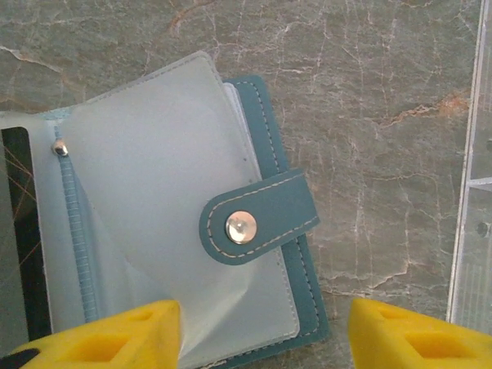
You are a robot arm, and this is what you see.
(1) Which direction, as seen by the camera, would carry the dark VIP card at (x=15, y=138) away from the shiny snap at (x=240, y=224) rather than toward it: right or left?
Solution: Left
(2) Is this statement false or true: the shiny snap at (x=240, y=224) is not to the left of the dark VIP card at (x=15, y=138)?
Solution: True
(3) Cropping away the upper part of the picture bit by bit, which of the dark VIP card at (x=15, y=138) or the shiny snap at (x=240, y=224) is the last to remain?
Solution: The shiny snap
